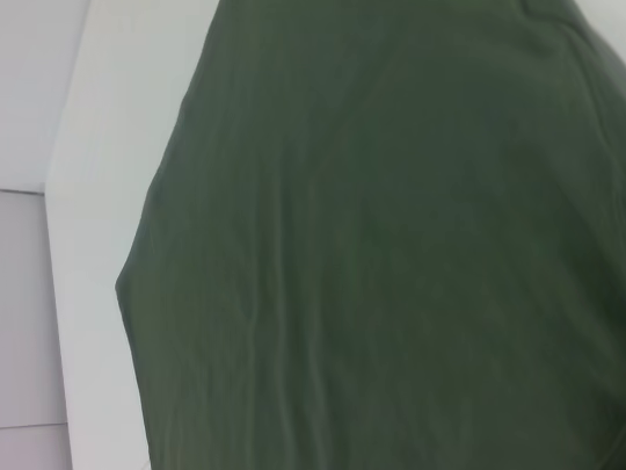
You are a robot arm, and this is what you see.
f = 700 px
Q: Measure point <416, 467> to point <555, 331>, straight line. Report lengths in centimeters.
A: around 9.8cm
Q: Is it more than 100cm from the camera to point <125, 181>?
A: nope
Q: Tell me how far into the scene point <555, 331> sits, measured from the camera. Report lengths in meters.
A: around 0.239m
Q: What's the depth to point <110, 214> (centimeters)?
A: around 79.2cm
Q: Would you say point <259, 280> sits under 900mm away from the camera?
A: yep
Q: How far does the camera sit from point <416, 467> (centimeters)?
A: around 30.0cm
